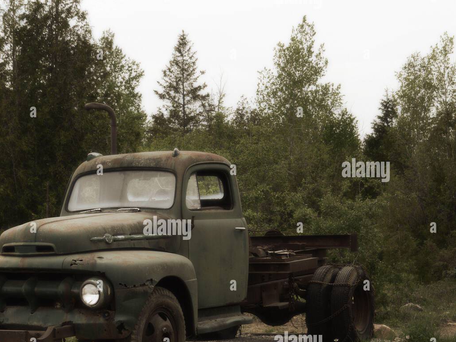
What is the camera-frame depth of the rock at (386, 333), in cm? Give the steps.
Edge pixels: (373, 334), (395, 334)
Real size across the view: about 31.9 cm
Size in pixels = 395 - 373 = 22 px
Focal length: about 790 px
Depth = focal length * real size / size in pixels = 790 * 31.9 / 22 = 1145.5 cm
